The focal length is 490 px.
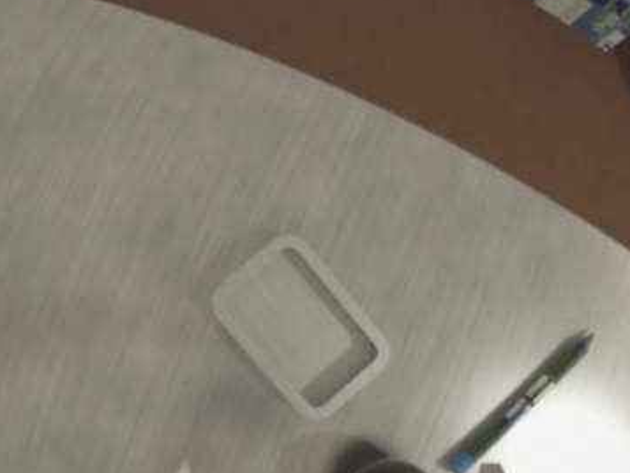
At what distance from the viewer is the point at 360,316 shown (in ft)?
0.872

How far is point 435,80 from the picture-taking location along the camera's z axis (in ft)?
4.226

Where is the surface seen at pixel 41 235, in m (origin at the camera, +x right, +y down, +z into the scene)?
(-0.167, -0.006, 0.268)

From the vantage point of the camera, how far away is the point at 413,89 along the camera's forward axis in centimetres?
127.4

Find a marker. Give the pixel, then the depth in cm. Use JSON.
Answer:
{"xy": [521, 408], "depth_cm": 27.6}

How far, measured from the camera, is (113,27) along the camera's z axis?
0.294m

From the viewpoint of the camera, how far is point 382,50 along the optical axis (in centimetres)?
128.2

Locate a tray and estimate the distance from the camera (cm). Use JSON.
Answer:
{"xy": [300, 327], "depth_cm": 27.5}

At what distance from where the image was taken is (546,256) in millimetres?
306

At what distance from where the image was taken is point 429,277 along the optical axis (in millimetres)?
293

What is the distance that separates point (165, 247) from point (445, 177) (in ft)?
0.584

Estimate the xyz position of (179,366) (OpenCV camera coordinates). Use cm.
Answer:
(-7.9, 7.2, 26.6)

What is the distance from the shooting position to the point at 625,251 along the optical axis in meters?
0.317
